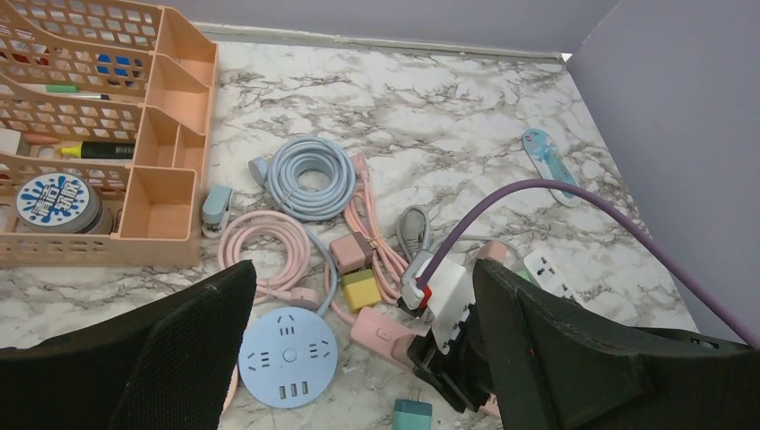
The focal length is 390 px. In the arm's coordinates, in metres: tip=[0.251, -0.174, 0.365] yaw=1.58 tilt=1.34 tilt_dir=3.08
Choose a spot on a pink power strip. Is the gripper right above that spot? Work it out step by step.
Pink power strip: pixel (381, 335)
Going straight down, the gripper lands at: (289, 361)
Error right in the image: about 0.105 m
Error up in the image: about 0.032 m
Image right, in the arm's axes = (cos(yaw), sin(yaw)) = (cos(1.58), sin(1.58)) = (-0.009, 1.000)
Image up, in the arm's axes = (-sin(yaw), cos(yaw)) = (-1.000, -0.009)
Move = error right * image right + error up * image up = 0.105 * (-0.009, 1.000) + 0.032 * (-1.000, -0.009) = (-0.033, 0.105) m
Target = tip + move = (0.251, -0.174) + (-0.033, 0.105) = (0.218, -0.069) m
Distance to move = sqrt((-0.033)^2 + 0.105^2) = 0.110 m
Lined up (within 0.02 m)? 0.110 >= 0.02, so no
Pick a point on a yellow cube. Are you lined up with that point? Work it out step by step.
Yellow cube: pixel (359, 286)
Going straight down, the gripper lands at: (289, 361)
Error right in the image: about 0.078 m
Error up in the image: about 0.091 m
Image right, in the arm's axes = (cos(yaw), sin(yaw)) = (cos(1.58), sin(1.58)) = (-0.009, 1.000)
Image up, in the arm's axes = (-sin(yaw), cos(yaw)) = (-1.000, -0.009)
Move = error right * image right + error up * image up = 0.078 * (-0.009, 1.000) + 0.091 * (-1.000, -0.009) = (-0.092, 0.077) m
Target = tip + move = (0.251, -0.174) + (-0.092, 0.077) = (0.159, -0.097) m
Distance to move = sqrt((-0.092)^2 + 0.077^2) = 0.120 m
Lined up (within 0.02 m)? 0.120 >= 0.02, so no
